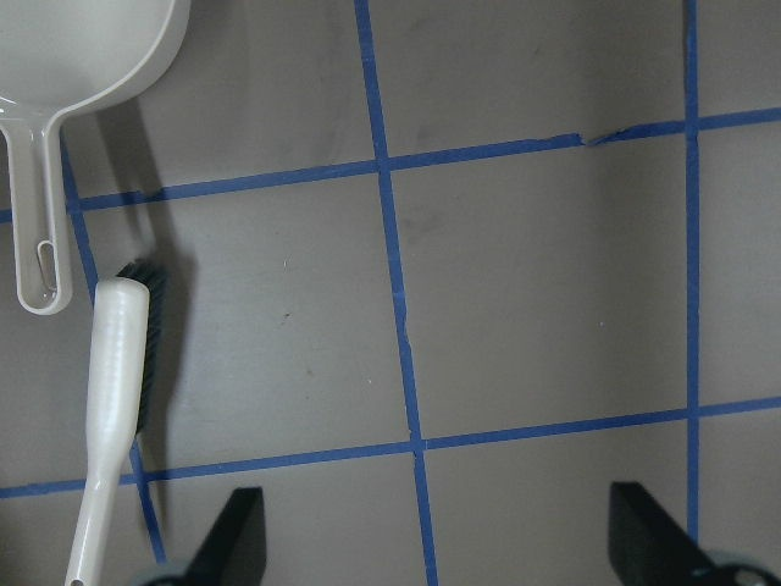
Question: Along the gripper's forward direction, how far do the fingertips have left to the brush handle at (117,348)? Don't use digits.
Answer: Twenty-four centimetres.

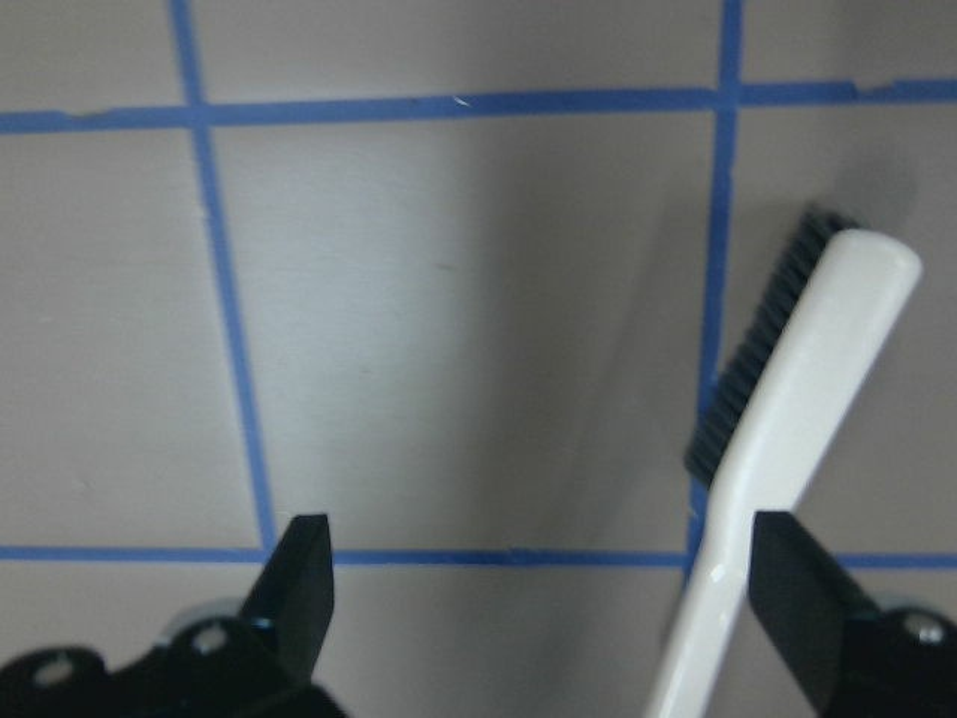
Question: Along the gripper's forward direction, how far do the fingertips have left to the brush handle at (865,275)? Don't use digits.
Answer: Thirteen centimetres.

